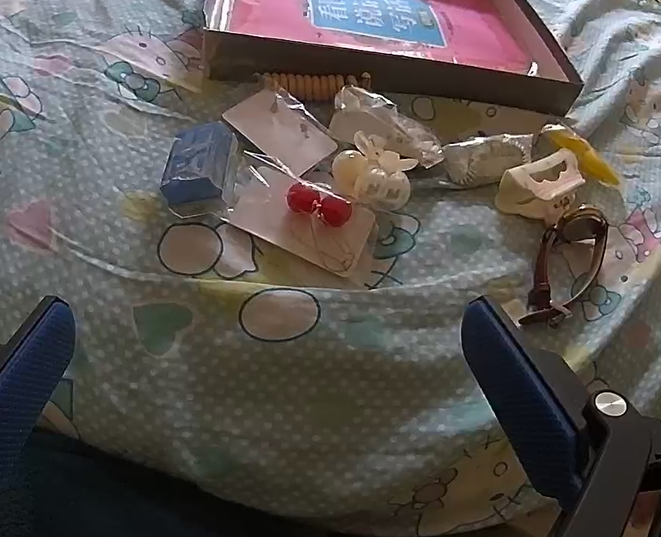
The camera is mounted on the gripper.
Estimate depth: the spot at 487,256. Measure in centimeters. 26.6
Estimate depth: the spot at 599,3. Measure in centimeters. 50.0
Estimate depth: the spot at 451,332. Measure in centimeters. 23.8
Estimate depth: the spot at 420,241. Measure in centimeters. 25.8
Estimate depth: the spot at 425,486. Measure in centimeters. 22.9
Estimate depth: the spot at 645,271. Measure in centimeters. 26.0
